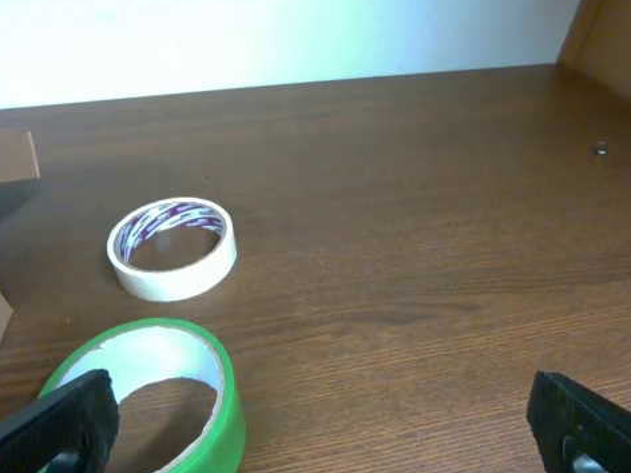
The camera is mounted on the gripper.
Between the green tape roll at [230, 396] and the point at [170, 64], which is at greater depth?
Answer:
Ranking the green tape roll at [230, 396] and the point at [170, 64] by depth, the farther comes out as the point at [170, 64].
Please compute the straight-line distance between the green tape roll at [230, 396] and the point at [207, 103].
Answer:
Measured point to point, the green tape roll at [230, 396] and the point at [207, 103] are 43.7 centimetres apart.
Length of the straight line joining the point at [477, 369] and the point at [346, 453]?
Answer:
Measured in 3D, the distance from the point at [477, 369] to the point at [346, 453] is 9.7 centimetres.
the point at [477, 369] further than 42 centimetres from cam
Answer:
No.
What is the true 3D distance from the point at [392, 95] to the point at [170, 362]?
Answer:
The vector from the point at [392, 95] to the point at [170, 362] has a length of 45.5 centimetres.
